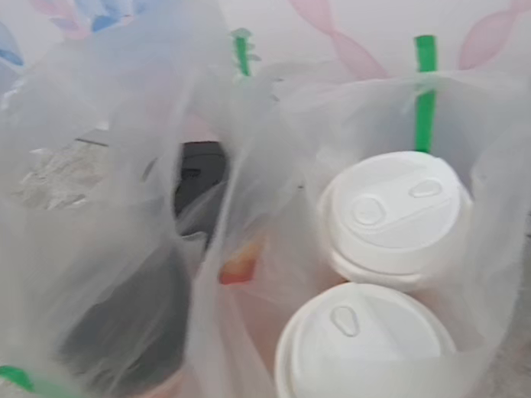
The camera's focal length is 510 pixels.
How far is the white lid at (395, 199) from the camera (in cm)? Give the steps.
Actual size ≈ 7.1 cm
Edge pixels: (392, 152), (402, 275)
Size in the image = sqrt((402 - 392)^2 + (275 - 152)^2) = 123 px
Depth = focal length * actual size / size in the image = 510 * 7.1 / 123 = 29.4 cm
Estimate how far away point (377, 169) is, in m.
0.302
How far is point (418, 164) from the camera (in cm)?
29.5
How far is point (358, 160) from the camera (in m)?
0.299
